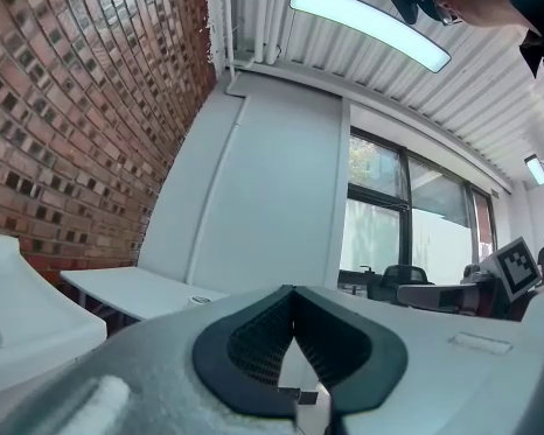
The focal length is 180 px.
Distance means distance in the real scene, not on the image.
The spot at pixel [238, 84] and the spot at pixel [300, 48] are 0.73 m apart.
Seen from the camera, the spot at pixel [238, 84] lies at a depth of 1.46 m.
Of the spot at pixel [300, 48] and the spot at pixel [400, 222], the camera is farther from the spot at pixel [400, 222].
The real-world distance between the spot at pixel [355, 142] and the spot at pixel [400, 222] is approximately 1.06 m.
